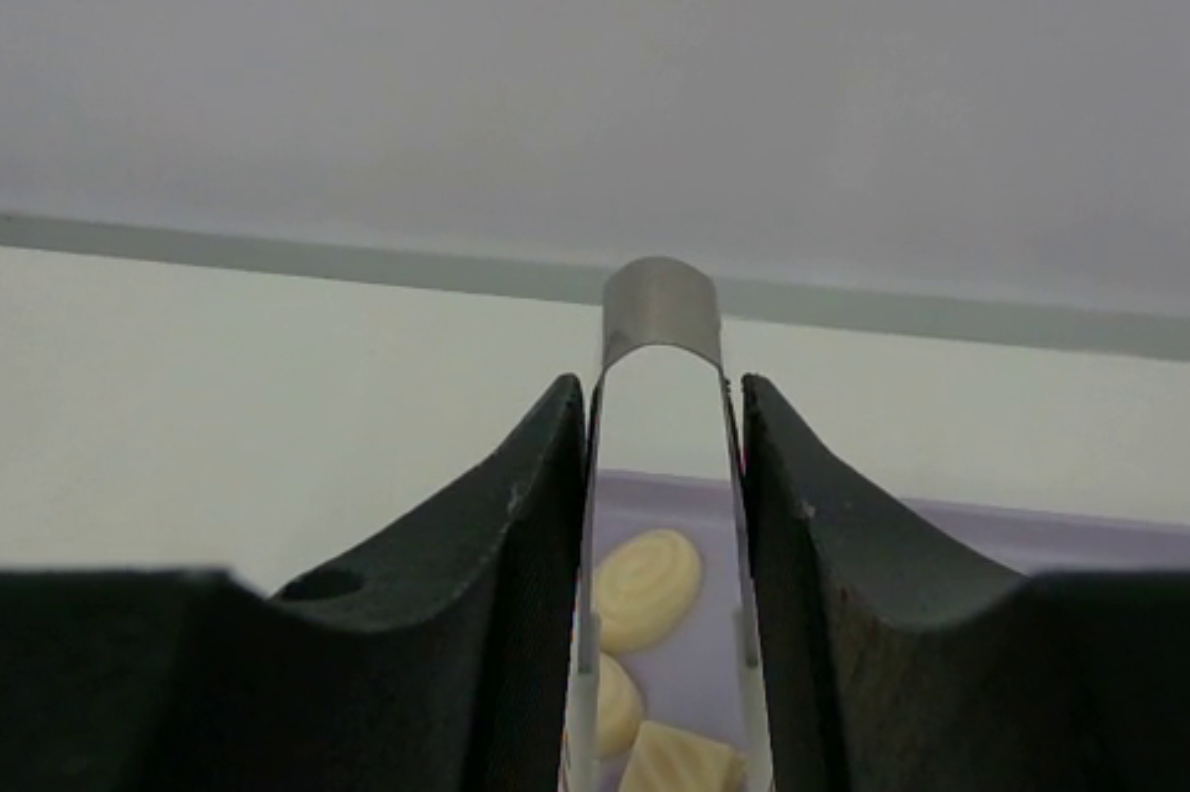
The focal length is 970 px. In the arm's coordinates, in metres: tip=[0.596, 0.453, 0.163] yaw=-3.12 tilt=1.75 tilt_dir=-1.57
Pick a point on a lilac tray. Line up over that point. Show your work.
Lilac tray: at (687, 679)
Where the gripper would land: (706, 768)
Offset right in the image ≈ -0.004 m
Offset up in the image ≈ 0.028 m
Image right, in the arm's axes = (cos(yaw), sin(yaw)) = (cos(-3.12), sin(-3.12)) = (-1.000, -0.022)
Image up, in the arm's axes = (-sin(yaw), cos(yaw)) = (0.022, -1.000)
Move = offset right × image right + offset up × image up = -0.004 × (-1.000, -0.022) + 0.028 × (0.022, -1.000) = (0.005, -0.028) m
Target = tip + move = (0.596, 0.453) + (0.005, -0.028) = (0.601, 0.425) m
Distance to move = √(0.005² + (-0.028)²) = 0.028 m
Lined up before moving (within 0.02 m)? 0.028 ≥ 0.02, so no
